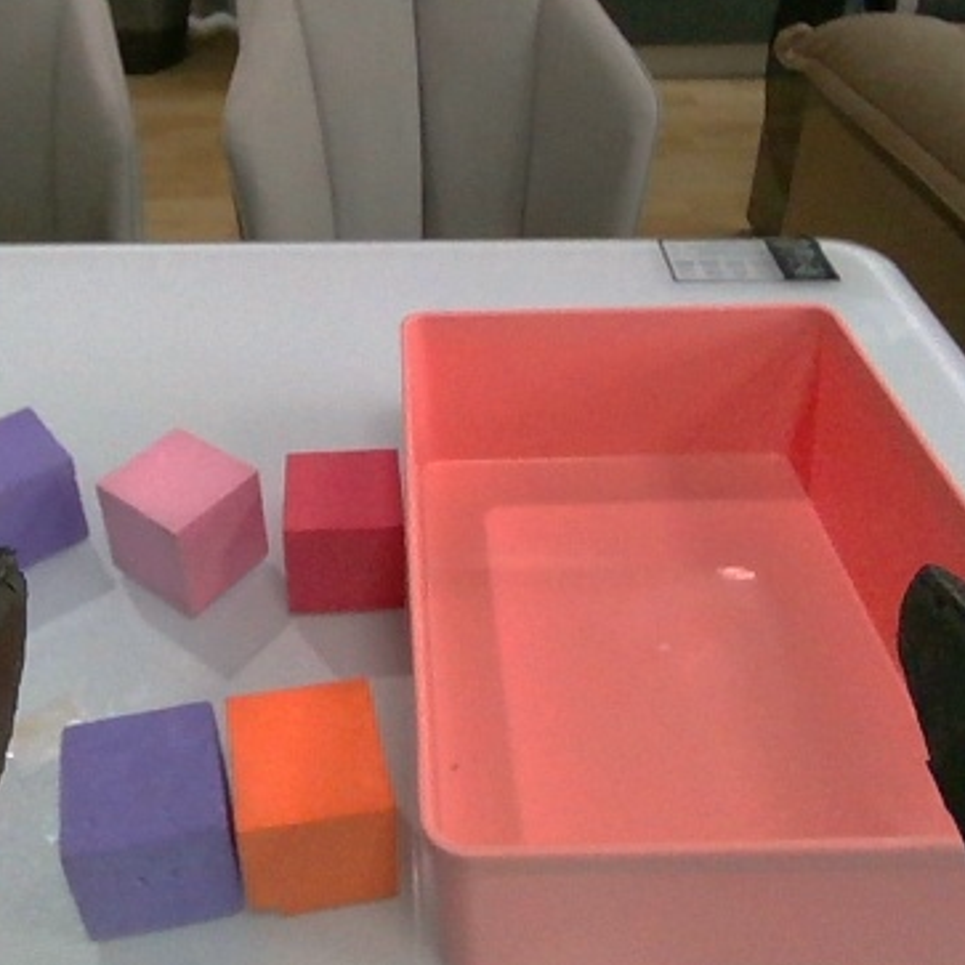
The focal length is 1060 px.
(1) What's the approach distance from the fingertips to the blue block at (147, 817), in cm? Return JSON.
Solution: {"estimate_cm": 17.8}
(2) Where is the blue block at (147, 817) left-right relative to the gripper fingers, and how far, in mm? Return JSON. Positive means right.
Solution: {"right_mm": -94}
